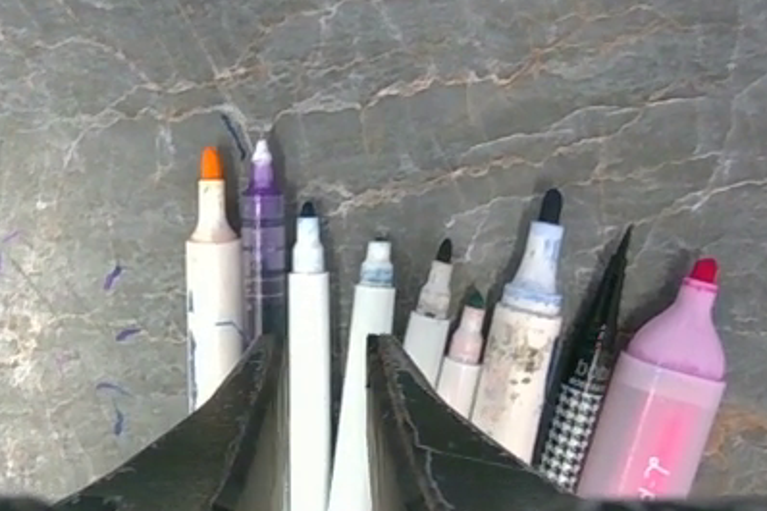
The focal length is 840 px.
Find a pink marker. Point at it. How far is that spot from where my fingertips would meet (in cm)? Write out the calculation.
Where the fingertips would meet: pixel (326, 351), depth ≈ 15.0 cm
Pink marker: pixel (665, 390), depth ≈ 18.0 cm
Ahead = object depth - fingertip depth = 18.0 - 15.0 = 3.0 cm
Right of the fingertips ≈ 7.3 cm
Down from the fingertips ≈ 1.2 cm
Distance = √(ahead² + right² + down²) = √(3.0² + 7.3² + 1.2²) = 8.0 cm
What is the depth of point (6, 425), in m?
0.196
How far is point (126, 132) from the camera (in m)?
0.187
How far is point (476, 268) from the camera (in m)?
0.190
